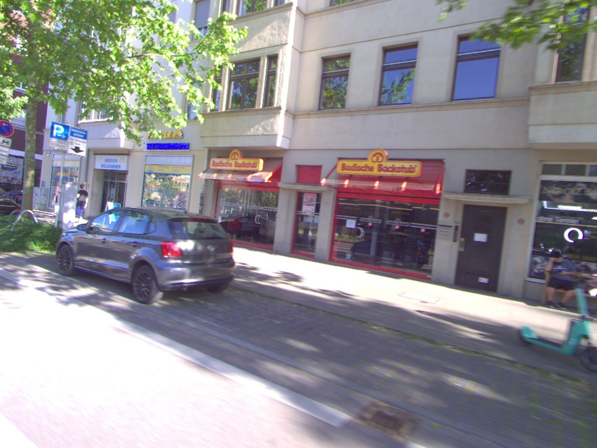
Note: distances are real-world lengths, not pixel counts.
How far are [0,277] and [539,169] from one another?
38.1ft

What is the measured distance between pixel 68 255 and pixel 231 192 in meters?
9.75

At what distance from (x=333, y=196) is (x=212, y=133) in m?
5.76

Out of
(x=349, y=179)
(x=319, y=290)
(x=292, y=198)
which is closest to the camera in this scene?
(x=319, y=290)

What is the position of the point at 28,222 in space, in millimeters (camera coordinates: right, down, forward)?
(-7127, -31, 10161)

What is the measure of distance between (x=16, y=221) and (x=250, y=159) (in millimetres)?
7570

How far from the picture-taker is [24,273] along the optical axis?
730 centimetres

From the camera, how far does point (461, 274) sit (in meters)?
10.0

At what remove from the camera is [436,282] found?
33.1ft

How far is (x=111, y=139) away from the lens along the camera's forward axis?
62.1ft

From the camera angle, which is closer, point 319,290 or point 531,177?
point 319,290

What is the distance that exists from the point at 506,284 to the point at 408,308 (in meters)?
3.80

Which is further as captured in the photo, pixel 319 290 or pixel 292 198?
pixel 292 198

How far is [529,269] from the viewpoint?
900 cm

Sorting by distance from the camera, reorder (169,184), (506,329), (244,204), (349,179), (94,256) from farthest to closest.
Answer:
(169,184) → (244,204) → (349,179) → (94,256) → (506,329)

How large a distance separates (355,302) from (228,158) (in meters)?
9.84

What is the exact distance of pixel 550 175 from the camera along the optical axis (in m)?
8.88

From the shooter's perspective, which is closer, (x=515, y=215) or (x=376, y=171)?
(x=515, y=215)

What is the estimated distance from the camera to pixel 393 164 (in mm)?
10371

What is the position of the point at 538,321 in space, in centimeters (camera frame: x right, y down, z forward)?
(470, 183, 691)

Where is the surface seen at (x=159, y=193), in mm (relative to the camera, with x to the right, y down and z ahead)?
(-6374, -1338, 17426)

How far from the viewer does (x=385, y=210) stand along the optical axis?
18.8 meters

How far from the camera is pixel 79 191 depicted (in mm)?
21924
